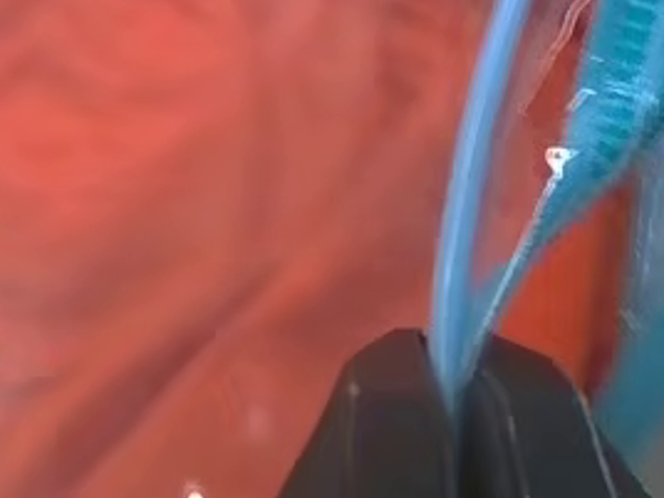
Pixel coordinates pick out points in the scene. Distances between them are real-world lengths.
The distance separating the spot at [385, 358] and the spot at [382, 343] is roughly 4 millimetres.
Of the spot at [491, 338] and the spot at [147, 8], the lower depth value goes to the spot at [491, 338].
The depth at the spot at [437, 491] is 66 millimetres.
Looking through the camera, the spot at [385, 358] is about 82 millimetres away.
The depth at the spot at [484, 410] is 74 millimetres.
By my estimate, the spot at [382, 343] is 86 millimetres from the camera.
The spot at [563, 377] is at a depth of 78 millimetres.
